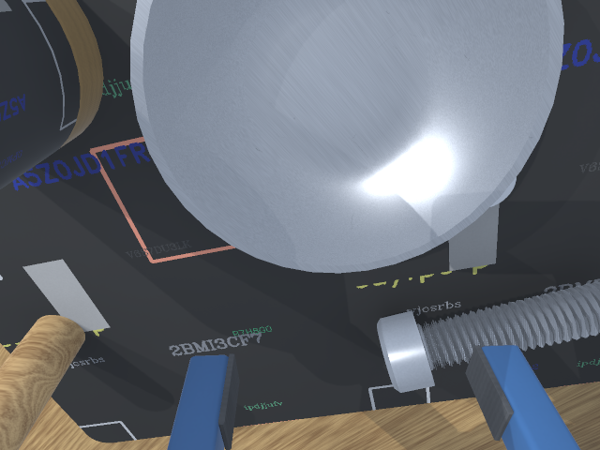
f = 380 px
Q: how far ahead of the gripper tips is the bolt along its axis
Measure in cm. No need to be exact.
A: 3cm
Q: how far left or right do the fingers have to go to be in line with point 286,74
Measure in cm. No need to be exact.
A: left: 2cm
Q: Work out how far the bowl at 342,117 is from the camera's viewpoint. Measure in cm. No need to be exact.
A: 12cm
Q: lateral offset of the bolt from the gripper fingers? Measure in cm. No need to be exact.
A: right: 6cm
